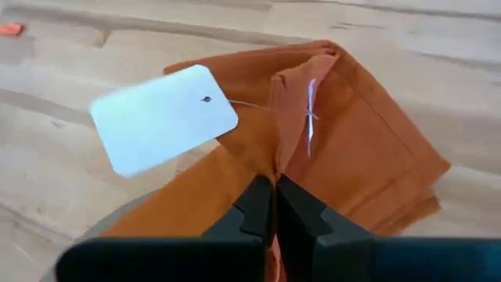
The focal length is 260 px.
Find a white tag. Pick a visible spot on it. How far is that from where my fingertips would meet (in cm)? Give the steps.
Where the fingertips would meet: at (274, 183), depth ≈ 10.9 cm
White tag: at (160, 116), depth ≈ 10.7 cm
Forward = object depth - fingertip depth = 10.7 - 10.9 = -0.2 cm
Right of the fingertips ≈ -4.8 cm
Down from the fingertips ≈ -2.8 cm
Distance = sqrt(forward^2 + right^2 + down^2) = sqrt((-0.2)^2 + (-4.8)^2 + (-2.8)^2) = 5.6 cm
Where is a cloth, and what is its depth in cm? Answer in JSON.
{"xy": [373, 165], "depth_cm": 17.5}
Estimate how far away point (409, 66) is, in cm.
20.5
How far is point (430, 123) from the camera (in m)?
0.189
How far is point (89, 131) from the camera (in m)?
0.259
